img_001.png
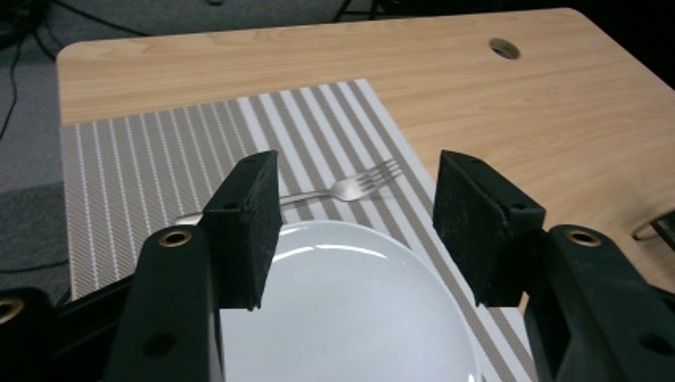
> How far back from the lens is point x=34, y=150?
around 976 mm
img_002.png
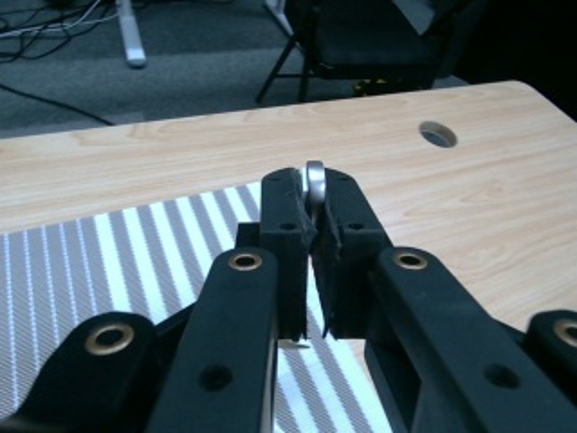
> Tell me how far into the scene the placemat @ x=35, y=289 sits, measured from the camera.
around 278 mm
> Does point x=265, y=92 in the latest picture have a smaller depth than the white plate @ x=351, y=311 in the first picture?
no
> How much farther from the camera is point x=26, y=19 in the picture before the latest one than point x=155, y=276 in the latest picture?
939 mm
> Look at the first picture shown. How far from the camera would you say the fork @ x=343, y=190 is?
around 317 mm
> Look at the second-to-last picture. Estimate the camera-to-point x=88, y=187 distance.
around 279 mm
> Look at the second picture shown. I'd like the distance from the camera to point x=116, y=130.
around 392 mm
